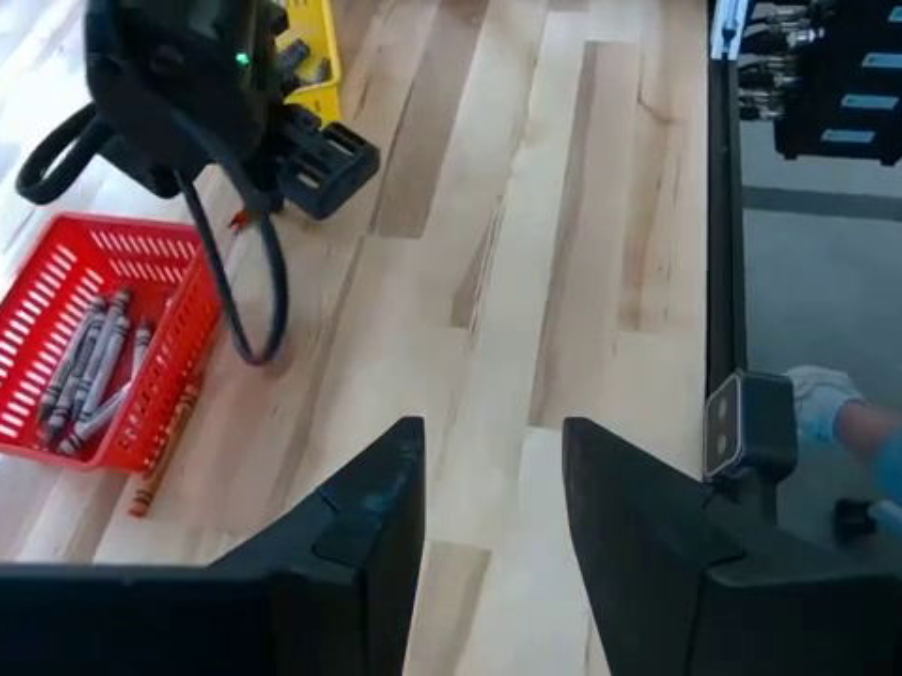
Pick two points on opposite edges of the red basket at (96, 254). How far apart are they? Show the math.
Actual span ≈ 11.8 cm
Edges: (1, 306), (182, 388)
Span in pixels = √((182 − 1)² + (388 − 306)²) = 199 px
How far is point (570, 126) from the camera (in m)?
0.450
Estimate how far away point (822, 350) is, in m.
1.234
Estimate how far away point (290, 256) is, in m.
0.419
